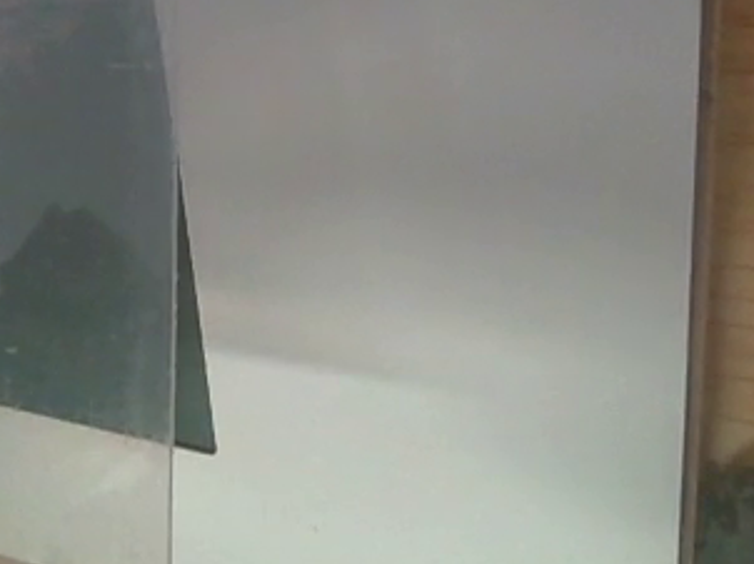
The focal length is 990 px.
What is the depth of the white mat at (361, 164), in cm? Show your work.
Physical size ≈ 5.3 cm
Edge pixels: (181, 164), (695, 164)
Size in the image = 695 - 181 = 514 px
Distance from the camera = focal length × physical size / size in the image = 990 × 5.3 / 514 = 10.2 cm
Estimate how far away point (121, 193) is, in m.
0.12
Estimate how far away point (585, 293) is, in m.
0.10
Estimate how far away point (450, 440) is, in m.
0.11
